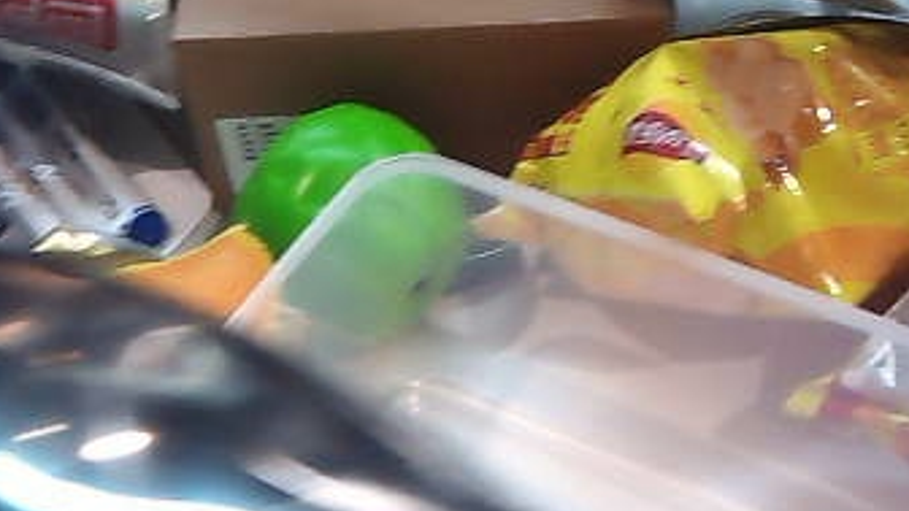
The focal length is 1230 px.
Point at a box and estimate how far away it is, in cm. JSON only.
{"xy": [480, 47], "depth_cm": 42.7}
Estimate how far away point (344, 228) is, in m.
0.362
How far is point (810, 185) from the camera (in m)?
0.392
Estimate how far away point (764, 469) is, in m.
0.412
